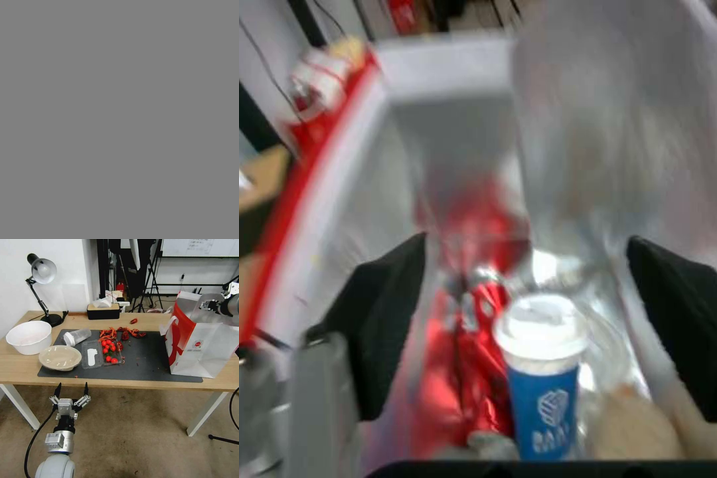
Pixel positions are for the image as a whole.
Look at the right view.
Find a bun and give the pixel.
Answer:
(632, 431)

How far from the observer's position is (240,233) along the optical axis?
0.586 m

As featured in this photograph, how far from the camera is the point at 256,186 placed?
60.7cm

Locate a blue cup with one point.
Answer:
[542,378]

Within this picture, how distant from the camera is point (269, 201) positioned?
0.584 meters

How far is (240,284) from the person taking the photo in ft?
2.054

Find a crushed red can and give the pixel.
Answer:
(472, 359)

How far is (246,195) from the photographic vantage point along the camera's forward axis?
590mm
